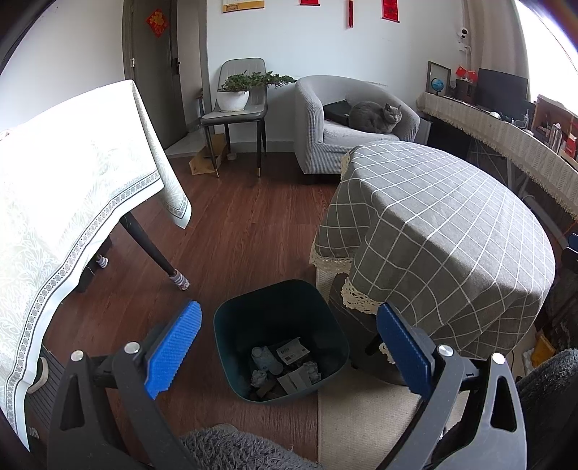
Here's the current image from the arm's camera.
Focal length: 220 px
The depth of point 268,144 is 1.692 m.
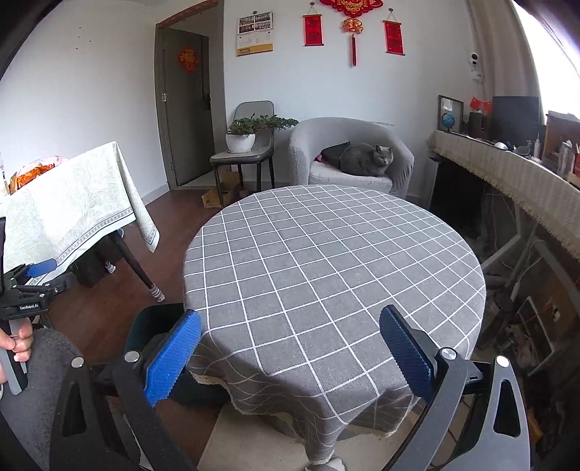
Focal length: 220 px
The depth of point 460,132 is 1.182 m.
